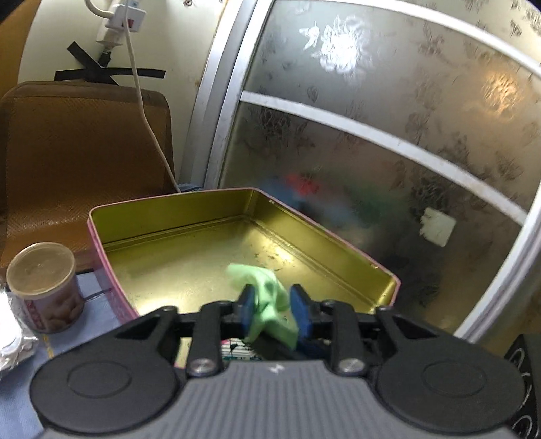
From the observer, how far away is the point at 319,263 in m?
0.415

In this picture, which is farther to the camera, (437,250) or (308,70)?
(308,70)

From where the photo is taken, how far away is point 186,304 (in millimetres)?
266

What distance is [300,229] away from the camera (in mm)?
422

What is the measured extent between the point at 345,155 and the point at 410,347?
420mm

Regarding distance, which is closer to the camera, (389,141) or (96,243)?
(96,243)

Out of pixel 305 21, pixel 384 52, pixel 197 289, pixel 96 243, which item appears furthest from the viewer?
pixel 305 21

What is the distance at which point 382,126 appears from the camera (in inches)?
15.13

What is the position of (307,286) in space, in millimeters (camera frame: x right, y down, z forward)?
(47, 84, 369)

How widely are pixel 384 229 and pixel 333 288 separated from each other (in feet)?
0.493

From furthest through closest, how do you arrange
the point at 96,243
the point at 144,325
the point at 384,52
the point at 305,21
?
the point at 305,21, the point at 384,52, the point at 96,243, the point at 144,325

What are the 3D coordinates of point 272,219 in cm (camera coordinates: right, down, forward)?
(-0.7, -2.0, 45.2)

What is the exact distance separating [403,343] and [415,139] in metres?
0.402

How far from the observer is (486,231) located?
319 mm

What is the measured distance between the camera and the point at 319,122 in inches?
17.49

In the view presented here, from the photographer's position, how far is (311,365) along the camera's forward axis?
0.062 meters

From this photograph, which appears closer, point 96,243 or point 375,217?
point 96,243

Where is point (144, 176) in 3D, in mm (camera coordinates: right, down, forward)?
(-254, -104, 427)

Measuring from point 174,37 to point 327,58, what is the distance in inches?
12.71

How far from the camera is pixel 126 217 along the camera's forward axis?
0.288m

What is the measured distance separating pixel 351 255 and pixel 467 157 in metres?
0.264

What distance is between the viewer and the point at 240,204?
1.511 ft

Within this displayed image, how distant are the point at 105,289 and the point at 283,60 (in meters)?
0.521
